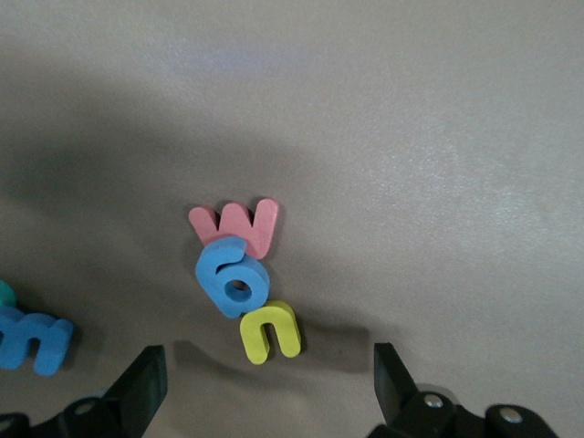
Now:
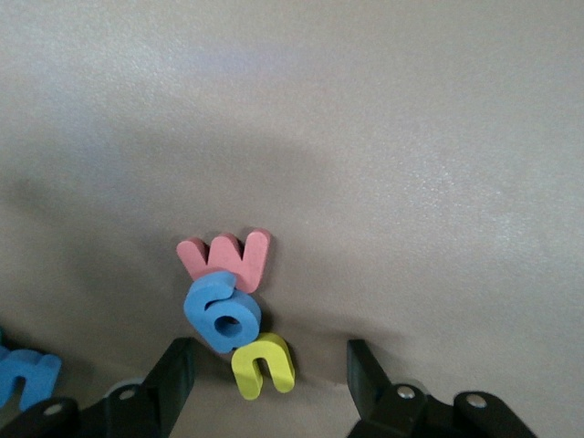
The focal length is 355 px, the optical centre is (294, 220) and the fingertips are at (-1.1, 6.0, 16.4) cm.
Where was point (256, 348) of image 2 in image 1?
[264, 313]
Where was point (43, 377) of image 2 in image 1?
[56, 339]
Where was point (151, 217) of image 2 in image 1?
[163, 185]
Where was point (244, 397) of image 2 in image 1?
[251, 362]
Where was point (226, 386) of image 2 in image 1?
[233, 360]
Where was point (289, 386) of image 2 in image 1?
[296, 351]
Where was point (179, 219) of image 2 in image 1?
[190, 188]
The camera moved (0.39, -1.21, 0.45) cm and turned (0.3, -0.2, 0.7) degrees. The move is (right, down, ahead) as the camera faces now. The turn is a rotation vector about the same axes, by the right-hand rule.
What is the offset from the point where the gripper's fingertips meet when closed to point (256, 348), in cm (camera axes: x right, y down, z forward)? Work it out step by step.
Match in image 1: (264, 313)
Lens distortion: small
Corrected for the turn = (264, 313) rotated by (-0.3, 0.2, -0.7) degrees = (266, 315)
Shift in y = 315 - 348 = -33 px
Pixels from centre = 315 - 220 = 95 px
Depth = (focal length × move down - pixels from centre × move ahead) / shift = (355 × (-1.21) - 95 × 0.45) / (-33) = (-429.55 - 42.75) / (-33) = -472.3 / (-33) = 14.3 cm
Right of the camera = (x - centre x) × depth / focal length = (256 - 294) × 14.3 / 355 = -1.5 cm
Down from the camera = (y - centre y) × depth / focal length = (348 - 220) × 14.3 / 355 = 5.2 cm
Offset = (right, down, depth) - fingertips = (-1.5, 5.2, 14.3) - (-1.1, 6.0, 16.4) = (-0.4, -0.8, -2.1) cm
Would the fingertips close on that exact spot? maybe
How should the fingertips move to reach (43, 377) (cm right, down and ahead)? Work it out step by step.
Match in image 1: (56, 339)
Lens distortion: small
Corrected for the turn = (56, 339) rotated by (-0.3, 0.2, -0.7) degrees = (59, 344)
Shift in y = 344 - 377 = -33 px
Pixels from centre = 344 - 220 = 124 px
Depth = (focal length × move down - pixels from centre × move ahead) / shift = (355 × (-1.21) - 124 × 0.45) / (-33) = (-429.55 - 55.8) / (-33) = -485.35 / (-33) = 14.7 cm
Right of the camera = (x - centre x) × depth / focal length = (43 - 294) × 14.7 / 355 = -10.4 cm
Down from the camera = (y - centre y) × depth / focal length = (377 - 220) × 14.7 / 355 = 6.5 cm
Offset = (right, down, depth) - fingertips = (-10.4, 6.5, 14.7) - (-1.1, 6.0, 16.4) = (-9.3, 0.5, -1.7) cm
Would the fingertips close on that exact spot? no
